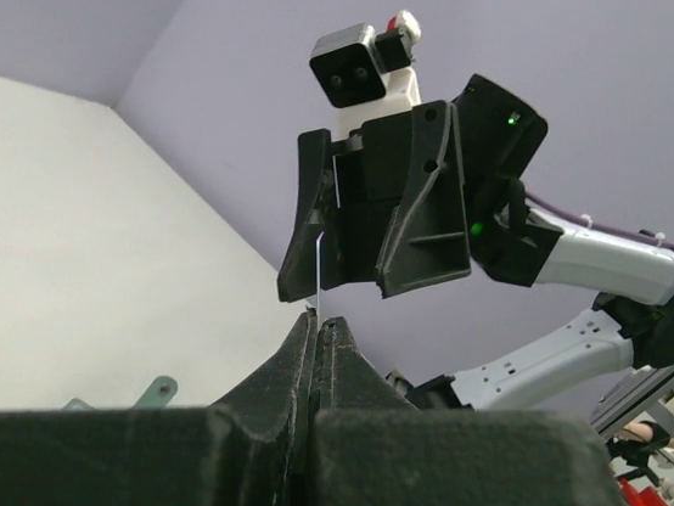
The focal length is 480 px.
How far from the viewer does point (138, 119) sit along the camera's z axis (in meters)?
0.94

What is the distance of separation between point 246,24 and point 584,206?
25.86 inches

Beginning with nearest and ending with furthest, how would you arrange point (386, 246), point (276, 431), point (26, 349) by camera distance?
point (276, 431)
point (386, 246)
point (26, 349)

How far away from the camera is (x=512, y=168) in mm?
359

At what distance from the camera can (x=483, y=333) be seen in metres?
0.81

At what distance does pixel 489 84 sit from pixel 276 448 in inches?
13.46

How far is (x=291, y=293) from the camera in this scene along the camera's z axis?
246 mm

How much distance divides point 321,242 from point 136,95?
0.81 meters

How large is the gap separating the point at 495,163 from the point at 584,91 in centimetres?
49.7

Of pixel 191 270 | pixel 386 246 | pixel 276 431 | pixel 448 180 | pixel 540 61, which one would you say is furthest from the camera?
pixel 540 61

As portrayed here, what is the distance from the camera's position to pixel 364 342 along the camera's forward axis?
868 millimetres

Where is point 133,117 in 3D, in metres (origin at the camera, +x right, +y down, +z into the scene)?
(-0.398, -0.265, 0.944)

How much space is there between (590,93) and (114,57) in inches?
31.46

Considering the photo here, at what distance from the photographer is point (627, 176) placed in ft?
2.38

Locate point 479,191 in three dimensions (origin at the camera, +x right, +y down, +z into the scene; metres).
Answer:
(0.110, -0.047, 0.364)

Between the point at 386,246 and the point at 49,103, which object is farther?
the point at 49,103

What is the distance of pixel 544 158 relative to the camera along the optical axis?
29.52 inches

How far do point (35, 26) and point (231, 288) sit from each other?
0.47m

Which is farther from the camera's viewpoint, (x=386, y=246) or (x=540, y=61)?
(x=540, y=61)

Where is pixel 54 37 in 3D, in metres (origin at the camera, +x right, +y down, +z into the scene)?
(-0.428, -0.326, 0.735)

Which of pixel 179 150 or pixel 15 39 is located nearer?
pixel 15 39

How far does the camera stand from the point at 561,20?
72.6 cm

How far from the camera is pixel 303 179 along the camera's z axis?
29.7 centimetres
